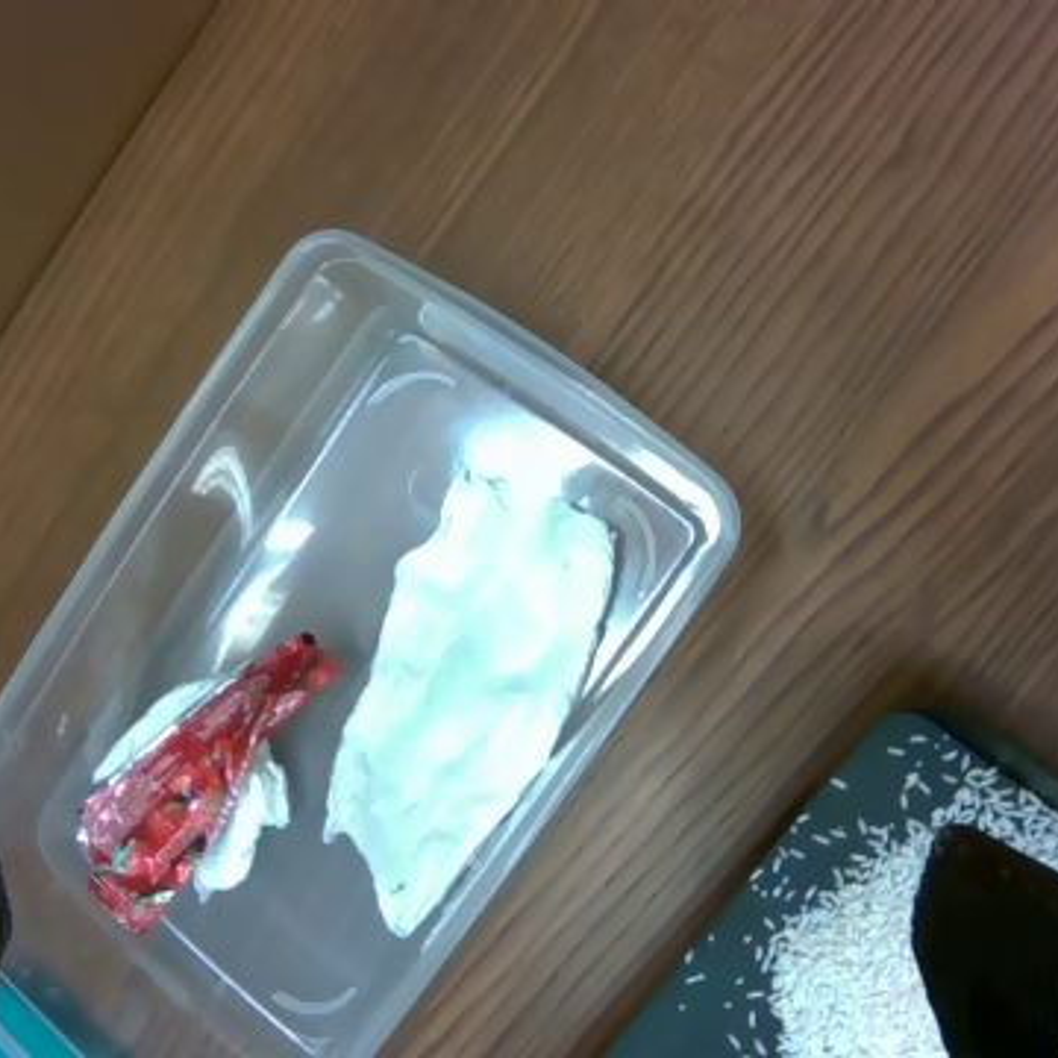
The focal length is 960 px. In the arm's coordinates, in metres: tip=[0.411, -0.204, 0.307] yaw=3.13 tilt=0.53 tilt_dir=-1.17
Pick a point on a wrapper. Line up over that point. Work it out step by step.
Wrapper: at (204, 777)
Spot straight below the gripper: (629, 647)
Gap right in the picture ~ -0.174 m
Gap up in the picture ~ -0.057 m
Picture right, in the arm's axes = (cos(yaw), sin(yaw)) = (cos(3.13), sin(3.13)) = (-1.000, 0.012)
Picture up, in the arm's axes = (-sin(yaw), cos(yaw)) = (-0.012, -1.000)
Move = gap right * picture right + gap up * picture up = -0.174 * (-1.000, 0.012) + (-0.057) * (-0.012, -1.000) = (0.175, 0.055) m
Target = tip + move = (0.411, -0.204) + (0.175, 0.055) = (0.586, -0.149) m
Distance to move = sqrt(0.175**2 + 0.055**2) = 0.183 m
Lined up to begin with (within 0.02 m)? 0.183 >= 0.02, so no
